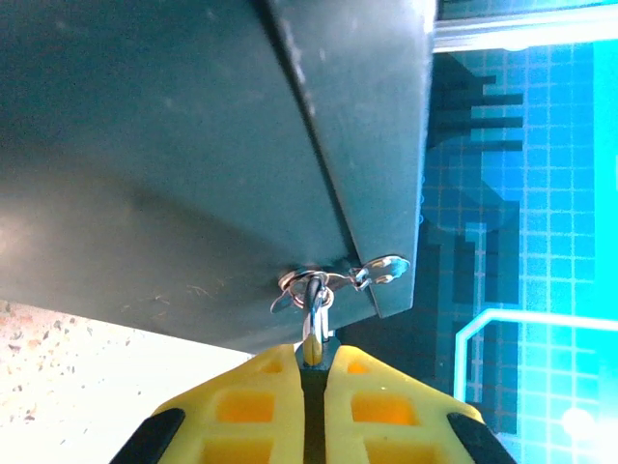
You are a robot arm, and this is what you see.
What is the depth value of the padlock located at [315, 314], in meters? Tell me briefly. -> In this image, the depth of the padlock located at [315, 314] is roughly 0.09 m.
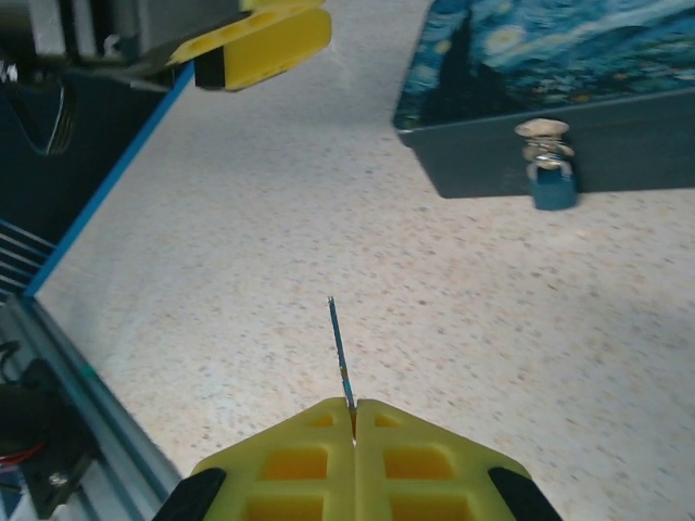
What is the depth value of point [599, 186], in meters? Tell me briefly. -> In this image, the depth of point [599, 186] is roughly 0.24 m.
